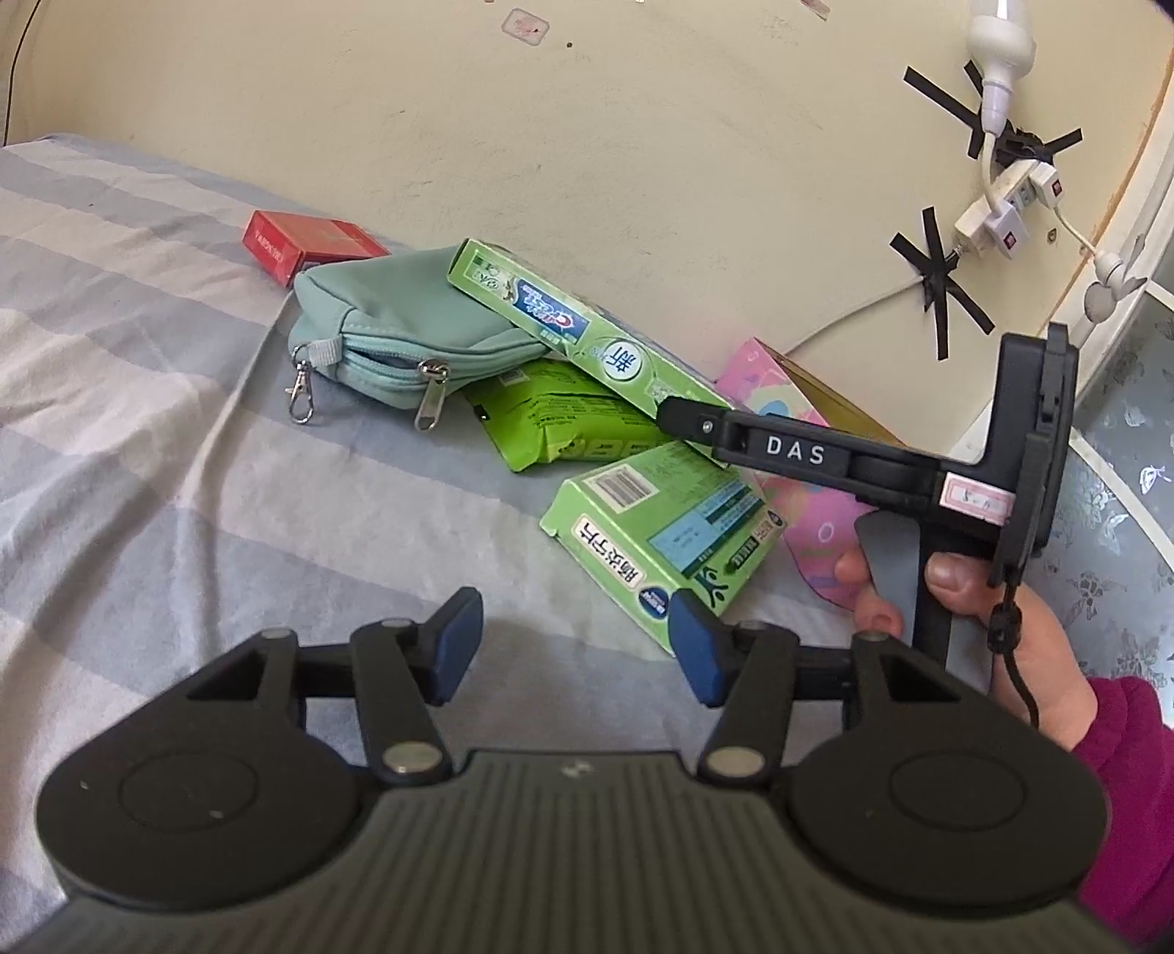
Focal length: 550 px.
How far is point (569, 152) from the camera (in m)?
0.404
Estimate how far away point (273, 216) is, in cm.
25.9
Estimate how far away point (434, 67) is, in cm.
34.2
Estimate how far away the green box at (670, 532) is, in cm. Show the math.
Physical span ≈ 7.6 cm
Opposite edges: (605, 466), (734, 596)
Span in pixels = √((734 - 605)² + (596 - 466)²) = 183 px
Distance from the camera = focal length × physical span / span in pixels = 550 × 7.6 / 183 = 22.8 cm
